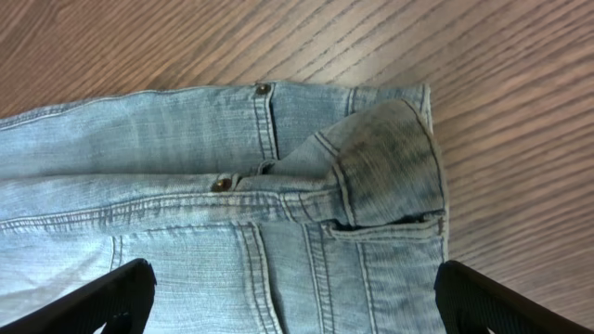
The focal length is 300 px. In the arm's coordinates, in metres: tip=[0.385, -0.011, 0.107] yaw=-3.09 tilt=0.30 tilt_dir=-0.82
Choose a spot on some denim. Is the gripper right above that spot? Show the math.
Denim: pixel (303, 251)
Where the gripper would land: (320, 203)
Gap right in the picture ≈ -0.012 m
Gap up in the picture ≈ -0.039 m
Picture right, in the arm's axes = (cos(yaw), sin(yaw)) = (cos(-3.09), sin(-3.09)) = (-0.999, -0.052)
Picture up, in the arm's axes = (-sin(yaw), cos(yaw)) = (0.052, -0.999)
Move = gap right × picture right + gap up × picture up = -0.012 × (-0.999, -0.052) + (-0.039) × (0.052, -0.999) = (0.010, 0.040) m
Target = tip + move = (0.385, -0.011) + (0.010, 0.040) = (0.395, 0.029) m
Length of the move = √(0.010² + 0.040²) = 0.041 m
Lined up (within 0.02 m)? 0.041 ≥ 0.02, so no
